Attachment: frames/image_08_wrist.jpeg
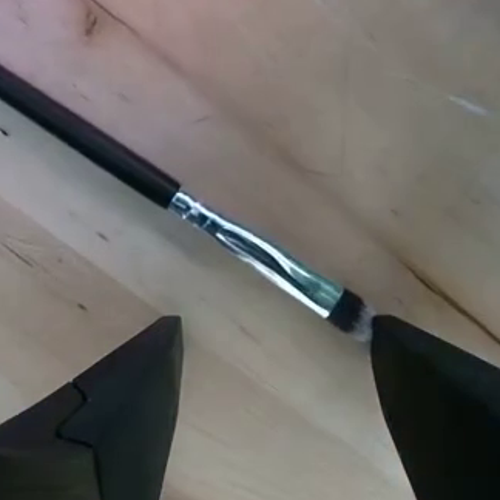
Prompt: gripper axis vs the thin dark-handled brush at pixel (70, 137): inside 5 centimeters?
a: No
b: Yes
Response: a: No

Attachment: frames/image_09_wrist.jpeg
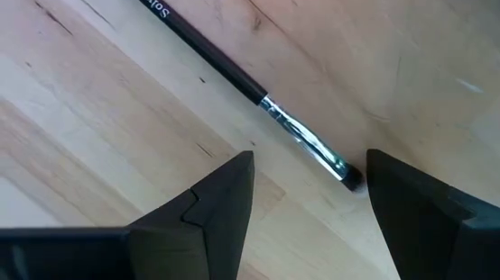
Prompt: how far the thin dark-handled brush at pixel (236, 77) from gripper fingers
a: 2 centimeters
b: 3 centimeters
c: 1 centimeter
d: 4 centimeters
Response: d: 4 centimeters

